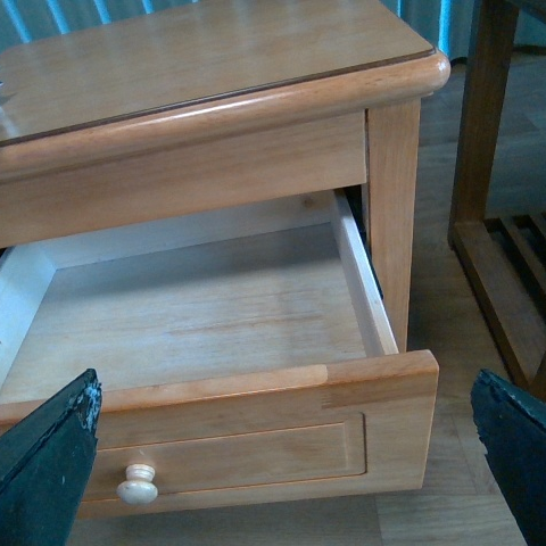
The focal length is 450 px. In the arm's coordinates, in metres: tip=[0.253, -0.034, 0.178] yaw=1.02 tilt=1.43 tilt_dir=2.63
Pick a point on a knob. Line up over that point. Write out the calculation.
Knob: pixel (139, 484)
Going straight down, the gripper lands: below the image
Error right in the image: about -0.108 m
Error up in the image: about 0.071 m
Image right, in the arm's axes = (cos(yaw), sin(yaw)) = (cos(1.02), sin(1.02)) = (0.523, 0.852)
Image up, in the arm's axes = (-sin(yaw), cos(yaw)) = (-0.852, 0.523)
Move = error right * image right + error up * image up = -0.108 * (0.523, 0.852) + 0.071 * (-0.852, 0.523) = (-0.117, -0.055) m
Goal = tip + move = (0.253, -0.034) + (-0.117, -0.055) = (0.136, -0.089) m
Length of the move = sqrt((-0.117)^2 + (-0.055)^2) = 0.129 m
Already lined up (within 0.02 m)? 0.129 >= 0.02, so no
